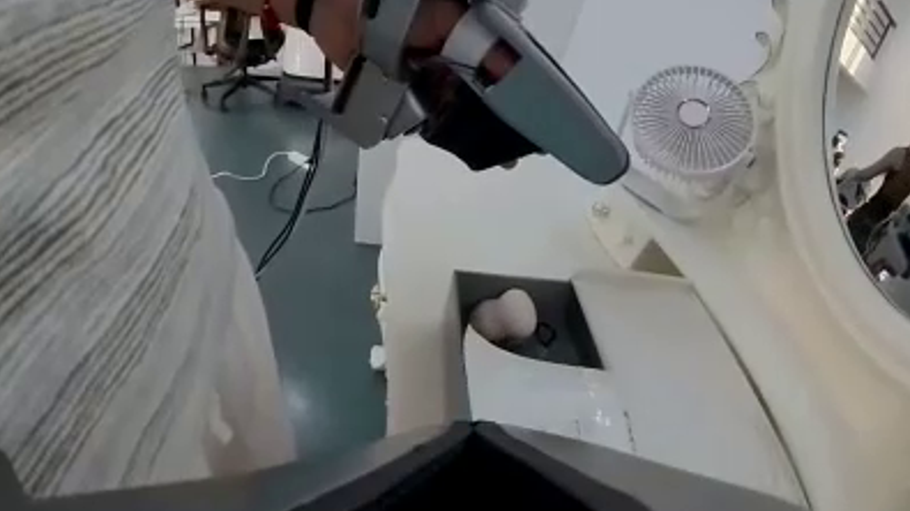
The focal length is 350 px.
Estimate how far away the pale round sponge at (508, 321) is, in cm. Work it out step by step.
Physical size: about 4.7 cm
Edges: (486, 299), (527, 340)
Size in the image = sqrt((527 - 486)^2 + (340 - 299)^2) = 58 px
Depth = focal length * physical size / size in the image = 350 * 4.7 / 58 = 28.4 cm
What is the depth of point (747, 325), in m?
0.291
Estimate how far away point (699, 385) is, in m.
0.238
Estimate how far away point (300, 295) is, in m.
1.206
